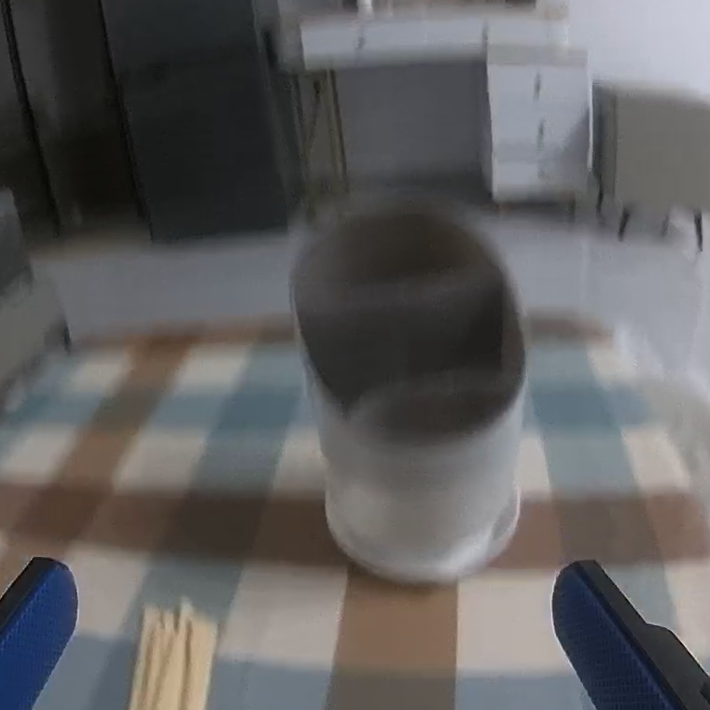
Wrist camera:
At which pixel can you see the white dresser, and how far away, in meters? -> (490, 65), 1.51 m
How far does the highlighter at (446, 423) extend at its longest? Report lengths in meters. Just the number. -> Not in this picture.
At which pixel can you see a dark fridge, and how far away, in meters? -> (191, 48), 1.51 m
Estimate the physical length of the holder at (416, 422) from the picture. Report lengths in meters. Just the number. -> 0.21
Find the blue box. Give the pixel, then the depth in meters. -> Can't see any blue box.
